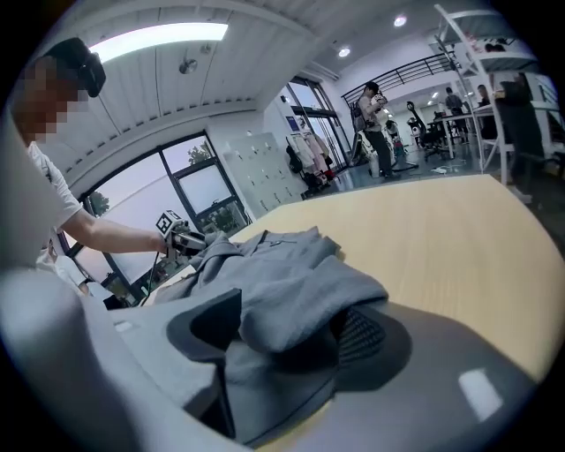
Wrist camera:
**Which one's nearer, point (284, 129) or point (391, 210)?**
point (391, 210)

**Tell me: point (217, 194) or point (259, 135), which is nearer the camera?**
point (259, 135)

**Depth of point (188, 167) from the viewer, in feet?**
6.6

**How far off is point (325, 116) from whoever took this picture, in feet?**
14.6

**What's the depth of point (183, 138) in this frame, in feet?**
6.3

